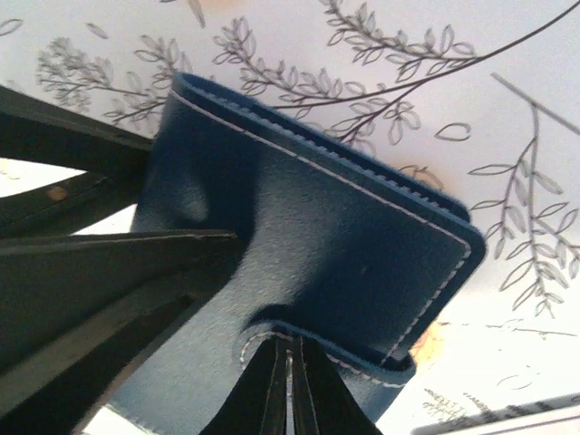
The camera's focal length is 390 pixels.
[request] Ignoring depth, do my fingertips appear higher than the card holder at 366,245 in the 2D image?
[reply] No.
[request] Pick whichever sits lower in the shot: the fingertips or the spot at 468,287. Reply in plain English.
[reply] The fingertips are lower in the shot.
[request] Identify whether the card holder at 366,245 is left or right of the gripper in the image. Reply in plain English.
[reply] Horizontally, the card holder at 366,245 is offset from the gripper to the right.
